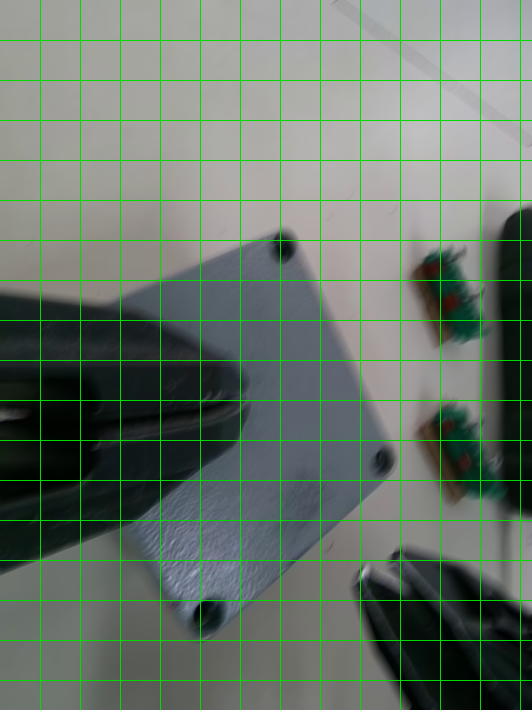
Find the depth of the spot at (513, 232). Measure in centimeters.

Seen from the camera, the spot at (513, 232) lies at a depth of 24 centimeters.

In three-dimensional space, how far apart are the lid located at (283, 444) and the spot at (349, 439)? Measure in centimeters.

The distance separating the lid located at (283, 444) and the spot at (349, 439) is roughly 2 centimeters.

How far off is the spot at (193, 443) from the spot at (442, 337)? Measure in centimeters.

Between the spot at (442, 337) and the spot at (193, 443), the distance is 19 centimeters.

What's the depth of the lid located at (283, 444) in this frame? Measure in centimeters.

The lid located at (283, 444) appears at a camera distance of 11 centimeters.

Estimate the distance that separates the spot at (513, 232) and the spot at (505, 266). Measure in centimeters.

The distance separating the spot at (513, 232) and the spot at (505, 266) is roughly 2 centimeters.

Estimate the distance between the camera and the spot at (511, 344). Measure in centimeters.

The camera is separated from the spot at (511, 344) by 24 centimeters.

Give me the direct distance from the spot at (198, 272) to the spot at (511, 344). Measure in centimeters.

Measured in 3D, the distance from the spot at (198, 272) to the spot at (511, 344) is 20 centimeters.

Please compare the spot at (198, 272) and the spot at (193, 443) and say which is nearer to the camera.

Looking at the spot at (198, 272) and the spot at (193, 443), the camera sits closer to the spot at (193, 443).

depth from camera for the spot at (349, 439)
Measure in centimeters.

The spot at (349, 439) lies at roughly 12 centimeters from the camera.

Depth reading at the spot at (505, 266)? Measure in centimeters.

The spot at (505, 266) is at a depth of 25 centimeters.

